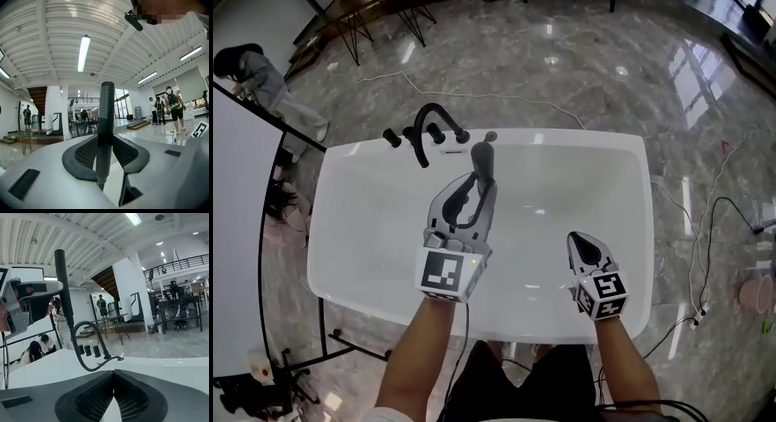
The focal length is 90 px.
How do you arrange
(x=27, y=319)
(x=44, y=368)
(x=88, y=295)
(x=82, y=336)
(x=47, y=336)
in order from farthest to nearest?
(x=88, y=295) > (x=82, y=336) > (x=47, y=336) > (x=44, y=368) > (x=27, y=319)

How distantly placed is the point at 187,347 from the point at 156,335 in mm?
1048

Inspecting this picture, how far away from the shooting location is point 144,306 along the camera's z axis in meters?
2.718

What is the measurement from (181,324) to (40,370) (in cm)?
292.8

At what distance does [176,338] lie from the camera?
1.703 m

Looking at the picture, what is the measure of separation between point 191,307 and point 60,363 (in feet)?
11.891

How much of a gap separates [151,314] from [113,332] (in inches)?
67.64

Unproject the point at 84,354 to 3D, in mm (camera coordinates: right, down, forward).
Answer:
(-183, 330, 789)

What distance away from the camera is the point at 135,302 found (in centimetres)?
330.0

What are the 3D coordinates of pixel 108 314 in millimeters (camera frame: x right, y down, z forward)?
(249, -189, 5119)

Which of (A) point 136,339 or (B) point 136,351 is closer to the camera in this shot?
(B) point 136,351

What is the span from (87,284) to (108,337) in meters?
3.241

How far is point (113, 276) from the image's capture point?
4263 mm

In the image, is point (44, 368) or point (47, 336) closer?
point (44, 368)

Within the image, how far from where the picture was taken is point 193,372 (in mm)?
266

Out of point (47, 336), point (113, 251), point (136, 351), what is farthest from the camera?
point (113, 251)

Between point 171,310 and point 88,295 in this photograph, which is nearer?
point 171,310

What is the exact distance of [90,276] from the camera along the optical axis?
159.86 inches

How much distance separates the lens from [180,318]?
1.932m

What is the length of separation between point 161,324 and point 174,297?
68.54 inches

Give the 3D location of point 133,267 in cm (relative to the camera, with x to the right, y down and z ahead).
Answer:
(91.8, -164.7, 276.1)

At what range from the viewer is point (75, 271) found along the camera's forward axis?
356.8cm

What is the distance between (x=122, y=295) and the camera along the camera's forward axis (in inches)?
136.27
